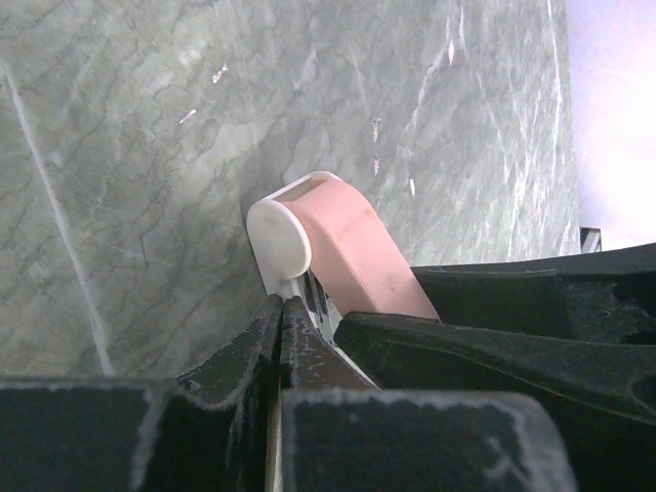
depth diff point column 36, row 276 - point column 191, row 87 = -1 inch.
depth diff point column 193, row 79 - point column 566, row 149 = -11 inches.
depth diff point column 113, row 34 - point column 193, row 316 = -1 inch.
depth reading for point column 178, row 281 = 5 inches.
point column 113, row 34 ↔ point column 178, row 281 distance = 3 inches.
